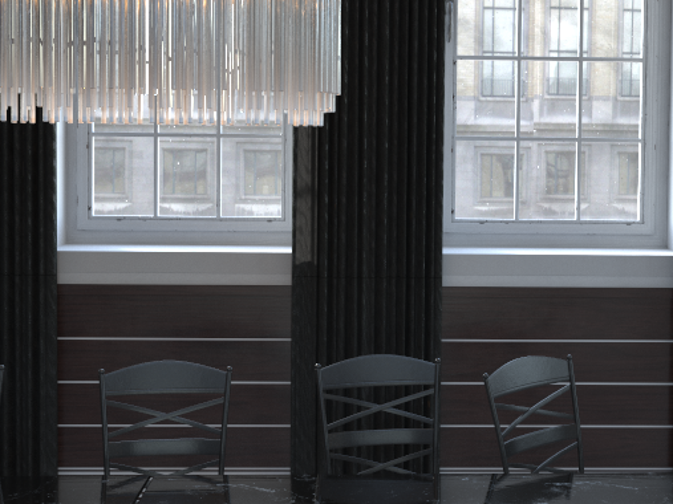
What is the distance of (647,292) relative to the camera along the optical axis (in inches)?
184

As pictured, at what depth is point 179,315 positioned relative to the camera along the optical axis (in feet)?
15.6

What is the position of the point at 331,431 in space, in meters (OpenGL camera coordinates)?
(-0.02, -0.71, -4.70)

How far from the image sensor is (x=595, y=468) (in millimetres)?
4745

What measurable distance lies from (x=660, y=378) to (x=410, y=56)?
1641 mm

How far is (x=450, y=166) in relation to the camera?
4.98 metres

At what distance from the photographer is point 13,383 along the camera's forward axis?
4761 millimetres

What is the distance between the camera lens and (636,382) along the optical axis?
4709mm

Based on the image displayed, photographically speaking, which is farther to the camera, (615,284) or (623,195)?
(623,195)

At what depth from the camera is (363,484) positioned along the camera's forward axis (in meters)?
3.30

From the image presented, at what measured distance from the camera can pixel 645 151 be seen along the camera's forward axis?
495cm

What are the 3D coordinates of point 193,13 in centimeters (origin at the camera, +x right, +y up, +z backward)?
(-33, 55, -271)

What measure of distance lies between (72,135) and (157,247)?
61 centimetres

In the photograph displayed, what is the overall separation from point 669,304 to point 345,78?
1.58 meters

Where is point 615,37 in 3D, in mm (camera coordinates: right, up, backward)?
(1195, 919, -4943)

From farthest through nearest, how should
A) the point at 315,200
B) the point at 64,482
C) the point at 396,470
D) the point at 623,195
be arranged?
the point at 623,195 > the point at 315,200 > the point at 396,470 > the point at 64,482

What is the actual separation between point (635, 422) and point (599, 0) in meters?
1.78

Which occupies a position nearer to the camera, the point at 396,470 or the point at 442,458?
the point at 396,470

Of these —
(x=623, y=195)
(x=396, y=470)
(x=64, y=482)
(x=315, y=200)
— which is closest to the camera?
(x=64, y=482)

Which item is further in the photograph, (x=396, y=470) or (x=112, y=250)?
(x=112, y=250)

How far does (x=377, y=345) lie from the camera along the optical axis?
4.68m

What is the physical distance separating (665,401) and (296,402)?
1.49 m

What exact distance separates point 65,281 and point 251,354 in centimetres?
79
